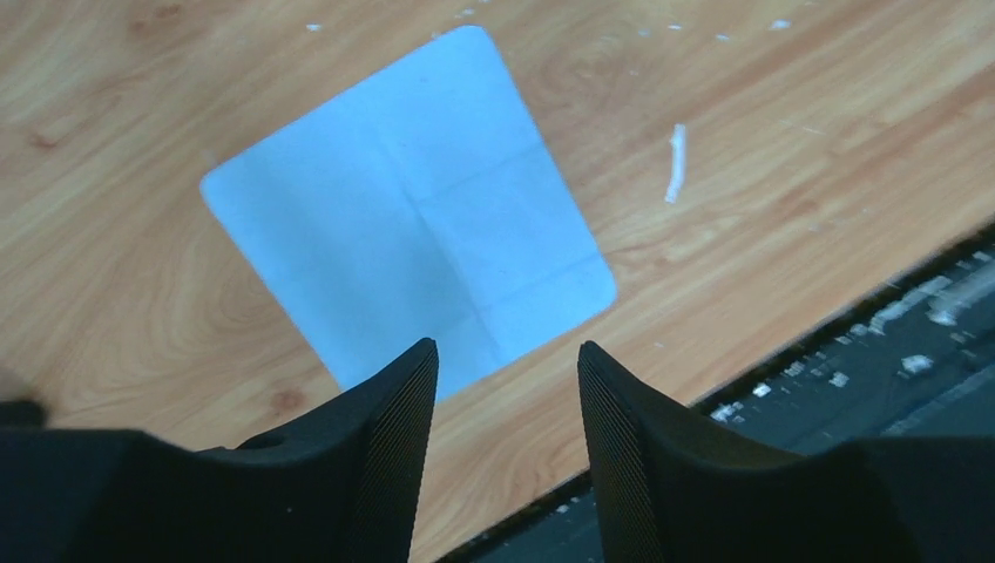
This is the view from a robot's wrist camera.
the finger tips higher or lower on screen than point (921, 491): higher
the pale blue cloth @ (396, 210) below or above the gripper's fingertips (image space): above
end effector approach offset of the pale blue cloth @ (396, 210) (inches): 3.3
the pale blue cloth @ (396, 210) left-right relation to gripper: left
